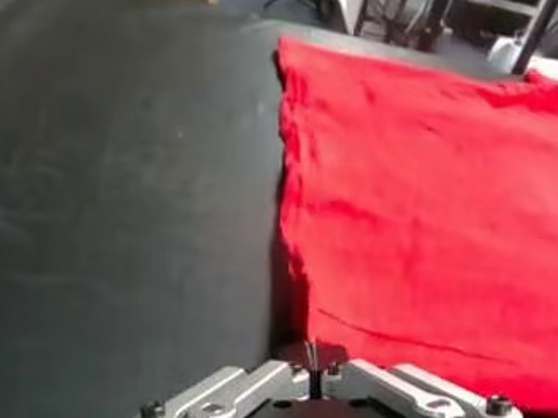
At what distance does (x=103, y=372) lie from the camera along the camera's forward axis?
21.1 cm

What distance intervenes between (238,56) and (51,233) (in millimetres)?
292

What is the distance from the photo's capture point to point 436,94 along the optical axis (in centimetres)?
50.8

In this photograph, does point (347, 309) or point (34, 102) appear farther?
point (34, 102)

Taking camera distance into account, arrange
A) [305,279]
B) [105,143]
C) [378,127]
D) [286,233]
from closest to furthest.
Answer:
[305,279] → [286,233] → [105,143] → [378,127]

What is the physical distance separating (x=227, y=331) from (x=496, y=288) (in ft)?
0.548

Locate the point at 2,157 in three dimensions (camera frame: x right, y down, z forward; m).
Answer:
(-0.161, -0.030, 0.307)

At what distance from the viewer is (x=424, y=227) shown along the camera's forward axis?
0.338 m

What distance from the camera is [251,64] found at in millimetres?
493

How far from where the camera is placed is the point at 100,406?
7.85 inches

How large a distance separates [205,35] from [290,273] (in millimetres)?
329

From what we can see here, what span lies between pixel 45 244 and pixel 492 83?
511mm

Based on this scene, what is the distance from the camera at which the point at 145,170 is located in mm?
328

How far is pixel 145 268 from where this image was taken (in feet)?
0.858

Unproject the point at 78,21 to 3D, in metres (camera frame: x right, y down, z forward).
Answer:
(-0.183, -0.171, 0.484)

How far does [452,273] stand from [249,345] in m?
0.138

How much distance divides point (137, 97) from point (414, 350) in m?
0.272

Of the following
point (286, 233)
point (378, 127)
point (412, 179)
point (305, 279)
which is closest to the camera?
point (305, 279)

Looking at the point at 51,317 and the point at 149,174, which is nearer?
the point at 51,317

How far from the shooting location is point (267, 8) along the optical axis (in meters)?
3.292

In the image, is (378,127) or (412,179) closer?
(412,179)

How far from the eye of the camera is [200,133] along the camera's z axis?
37.7 cm

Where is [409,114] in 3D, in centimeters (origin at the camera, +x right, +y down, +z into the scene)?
(11.6, -8.3, 46.0)
